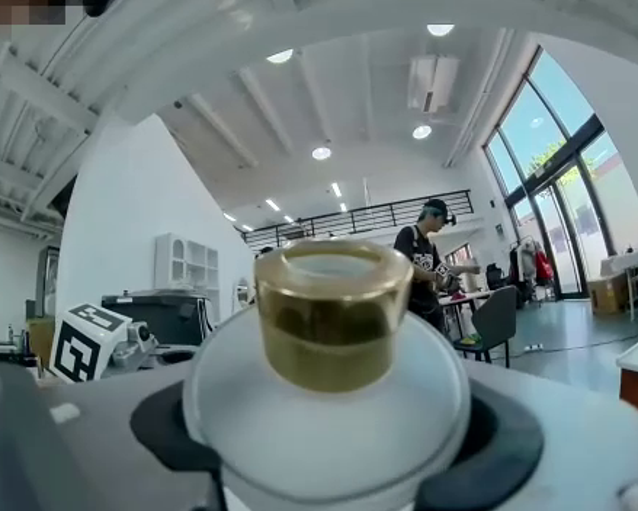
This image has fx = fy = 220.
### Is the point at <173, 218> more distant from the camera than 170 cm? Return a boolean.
true

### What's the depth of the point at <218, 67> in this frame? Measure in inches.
I'd say 39.2 in.

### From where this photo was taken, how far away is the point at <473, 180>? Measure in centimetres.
Approximately 518.0 cm.

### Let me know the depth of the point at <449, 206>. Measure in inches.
220.1 in or so.

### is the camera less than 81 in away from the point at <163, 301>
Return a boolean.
true

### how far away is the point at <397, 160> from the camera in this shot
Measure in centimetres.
About 589.5 cm from the camera.

